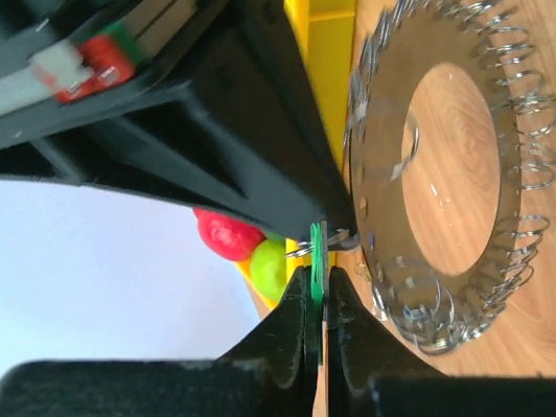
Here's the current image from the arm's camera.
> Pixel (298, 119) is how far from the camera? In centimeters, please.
12.2 cm
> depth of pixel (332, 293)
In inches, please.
4.5 in
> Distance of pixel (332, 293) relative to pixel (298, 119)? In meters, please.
0.047 m
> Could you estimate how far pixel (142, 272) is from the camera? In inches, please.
28.6 in
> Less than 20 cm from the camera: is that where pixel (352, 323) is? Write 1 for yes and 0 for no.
1
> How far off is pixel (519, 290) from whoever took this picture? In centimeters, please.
26.7 cm
